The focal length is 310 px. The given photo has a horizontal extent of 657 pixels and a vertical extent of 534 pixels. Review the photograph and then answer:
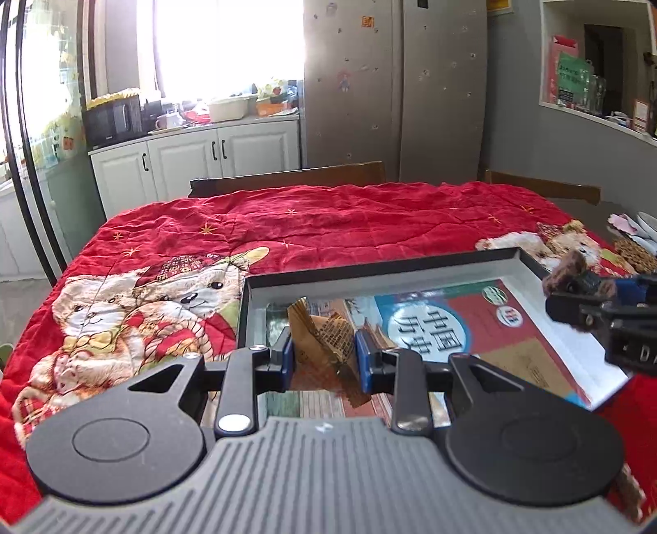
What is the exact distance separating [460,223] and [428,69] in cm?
109.9

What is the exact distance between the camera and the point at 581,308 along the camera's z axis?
5.16 inches

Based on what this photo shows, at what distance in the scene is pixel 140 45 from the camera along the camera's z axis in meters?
1.415

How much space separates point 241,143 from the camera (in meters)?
1.578

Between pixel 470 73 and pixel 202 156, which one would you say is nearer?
pixel 470 73

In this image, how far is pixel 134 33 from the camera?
135.4cm

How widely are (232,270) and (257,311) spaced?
0.099 m

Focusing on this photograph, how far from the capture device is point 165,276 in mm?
343

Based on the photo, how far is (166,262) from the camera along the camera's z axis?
0.366 m

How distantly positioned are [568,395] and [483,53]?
1.578 m

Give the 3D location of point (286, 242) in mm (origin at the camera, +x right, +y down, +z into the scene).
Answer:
(-52, -24, 412)

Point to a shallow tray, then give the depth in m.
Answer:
(370,269), 0.298 m

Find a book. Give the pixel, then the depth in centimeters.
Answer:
(472,329), 25.8 centimeters

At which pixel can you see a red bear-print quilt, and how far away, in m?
(288, 222), 0.448 m

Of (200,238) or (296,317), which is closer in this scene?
(296,317)

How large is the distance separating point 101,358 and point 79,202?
6.477ft

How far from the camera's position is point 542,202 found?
529 millimetres

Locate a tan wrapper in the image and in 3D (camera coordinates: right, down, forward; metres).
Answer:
(325, 341), at (0.000, 0.036, 0.133)

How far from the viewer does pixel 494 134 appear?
1.319m

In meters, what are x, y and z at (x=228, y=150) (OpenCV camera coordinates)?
(-0.542, -0.621, 1.588)

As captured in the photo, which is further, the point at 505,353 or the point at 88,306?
the point at 88,306
